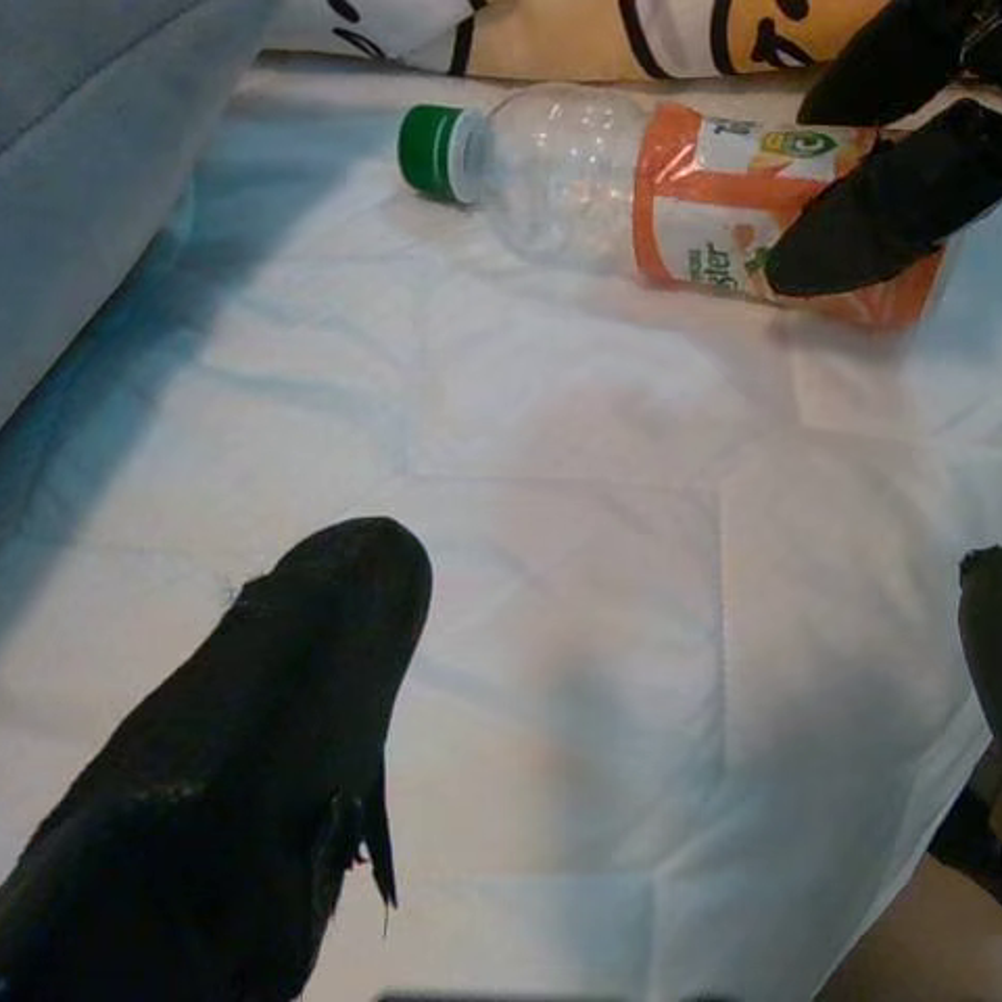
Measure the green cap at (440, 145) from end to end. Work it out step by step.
True size ≈ 2.9 cm
Edges: (434, 198), (445, 107)
Size in the image = √((445 - 434)² + (198 - 107)²) = 92 px
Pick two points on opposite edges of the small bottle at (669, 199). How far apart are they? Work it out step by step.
True size ≈ 5.4 cm
Edges: (653, 283), (687, 109)
Size in the image = √((687 - 653)² + (283 - 109)²) = 177 px
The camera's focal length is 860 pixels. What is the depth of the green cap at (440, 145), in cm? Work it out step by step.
Distance from the camera = focal length × true size / size in the image = 860 × 2.9 / 92 = 27.1 cm
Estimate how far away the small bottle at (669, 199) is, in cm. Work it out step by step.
Distance from the camera = focal length × true size / size in the image = 860 × 5.4 / 177 = 26.2 cm
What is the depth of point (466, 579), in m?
0.244
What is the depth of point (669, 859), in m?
0.229
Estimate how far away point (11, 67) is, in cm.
19.4
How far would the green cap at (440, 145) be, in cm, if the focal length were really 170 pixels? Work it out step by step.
Distance from the camera = focal length × true size / size in the image = 170 × 2.9 / 92 = 5.4 cm
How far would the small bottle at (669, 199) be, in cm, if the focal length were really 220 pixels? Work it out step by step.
Distance from the camera = focal length × true size / size in the image = 220 × 5.4 / 177 = 6.7 cm
